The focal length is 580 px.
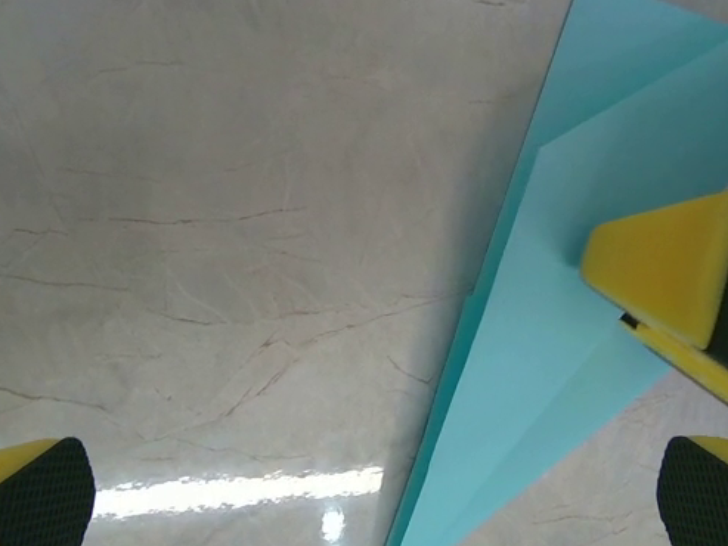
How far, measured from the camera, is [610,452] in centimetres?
20.6

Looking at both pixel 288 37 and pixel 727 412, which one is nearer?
pixel 288 37

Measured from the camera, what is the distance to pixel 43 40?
114 mm

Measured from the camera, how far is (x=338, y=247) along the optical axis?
5.85 inches

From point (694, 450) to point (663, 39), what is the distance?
0.496 feet

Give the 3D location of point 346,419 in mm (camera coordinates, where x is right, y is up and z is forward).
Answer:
(-5, -39, 157)

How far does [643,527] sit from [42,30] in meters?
0.248

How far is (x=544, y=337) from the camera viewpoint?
0.536ft

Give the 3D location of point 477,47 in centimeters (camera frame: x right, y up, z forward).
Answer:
(3.2, 6.2, 15.8)

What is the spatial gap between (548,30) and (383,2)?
55mm

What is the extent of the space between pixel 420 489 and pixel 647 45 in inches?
6.10

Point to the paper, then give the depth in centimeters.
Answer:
[567, 335], 16.5 centimeters

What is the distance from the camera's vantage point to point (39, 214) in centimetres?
11.8

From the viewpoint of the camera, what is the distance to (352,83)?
14.3cm

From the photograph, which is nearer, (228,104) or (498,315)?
(228,104)

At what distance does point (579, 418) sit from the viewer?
19.6cm

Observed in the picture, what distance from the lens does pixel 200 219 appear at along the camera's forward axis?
0.132m

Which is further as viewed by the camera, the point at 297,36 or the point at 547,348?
the point at 547,348
